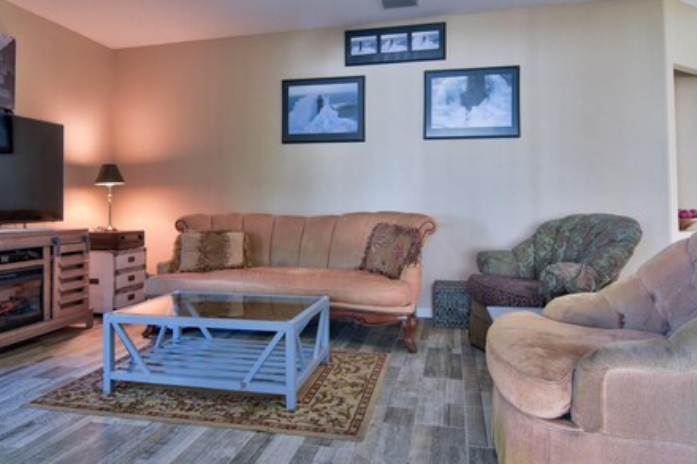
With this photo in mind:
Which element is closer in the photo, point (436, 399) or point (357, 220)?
point (436, 399)

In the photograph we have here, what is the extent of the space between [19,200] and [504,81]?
3922 mm

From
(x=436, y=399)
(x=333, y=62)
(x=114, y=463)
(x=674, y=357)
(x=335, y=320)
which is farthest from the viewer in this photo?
(x=333, y=62)

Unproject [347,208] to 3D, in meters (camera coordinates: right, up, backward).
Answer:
(-0.01, 0.23, -4.54)

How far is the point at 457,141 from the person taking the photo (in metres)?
4.31

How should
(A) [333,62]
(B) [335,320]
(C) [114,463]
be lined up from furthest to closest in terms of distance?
(A) [333,62]
(B) [335,320]
(C) [114,463]

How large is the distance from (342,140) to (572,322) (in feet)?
8.90

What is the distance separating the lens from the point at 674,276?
7.22 ft

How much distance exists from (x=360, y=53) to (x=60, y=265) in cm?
304

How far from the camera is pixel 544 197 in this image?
13.8 feet

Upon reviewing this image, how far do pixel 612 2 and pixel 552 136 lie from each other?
1.16m

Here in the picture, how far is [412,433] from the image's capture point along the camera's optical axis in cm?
223

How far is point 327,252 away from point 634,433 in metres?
2.84

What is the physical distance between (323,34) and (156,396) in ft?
11.1

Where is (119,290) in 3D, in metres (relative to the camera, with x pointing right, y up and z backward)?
(-2.01, -0.51, -4.28)

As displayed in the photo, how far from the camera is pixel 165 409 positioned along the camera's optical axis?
2.41 metres

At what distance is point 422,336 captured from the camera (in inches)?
149

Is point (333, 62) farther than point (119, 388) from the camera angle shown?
Yes

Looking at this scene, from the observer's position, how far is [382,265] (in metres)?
3.68

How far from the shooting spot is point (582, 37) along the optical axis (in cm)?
407

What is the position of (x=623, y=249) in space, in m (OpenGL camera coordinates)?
(1.71, -0.10, -3.24)

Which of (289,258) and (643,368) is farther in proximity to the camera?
(289,258)

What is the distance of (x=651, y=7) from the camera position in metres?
3.95
